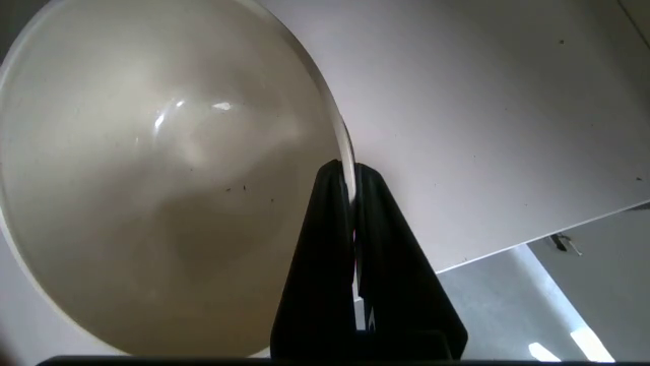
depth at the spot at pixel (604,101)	16.0cm.
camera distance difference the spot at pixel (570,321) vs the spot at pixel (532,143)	33.5cm.
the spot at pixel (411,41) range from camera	18.2cm.
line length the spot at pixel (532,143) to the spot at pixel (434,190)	5.3cm.
